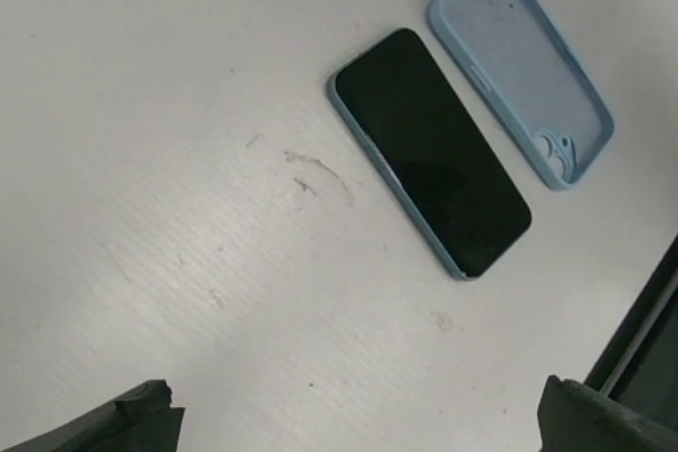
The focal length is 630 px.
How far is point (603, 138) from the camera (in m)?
0.447
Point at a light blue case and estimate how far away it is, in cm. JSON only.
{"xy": [488, 19], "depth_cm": 40.2}
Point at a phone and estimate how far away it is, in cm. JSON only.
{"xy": [392, 96], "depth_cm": 37.1}
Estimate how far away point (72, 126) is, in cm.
30.3
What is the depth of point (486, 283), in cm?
40.9
